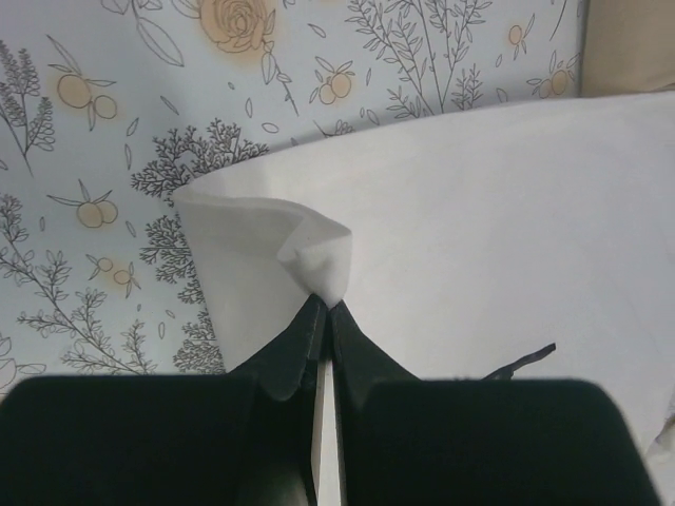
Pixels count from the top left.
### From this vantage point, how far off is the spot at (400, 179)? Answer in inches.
8.4 in

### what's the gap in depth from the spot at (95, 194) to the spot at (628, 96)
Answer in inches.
2.0 in

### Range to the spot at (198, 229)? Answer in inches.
7.2 in

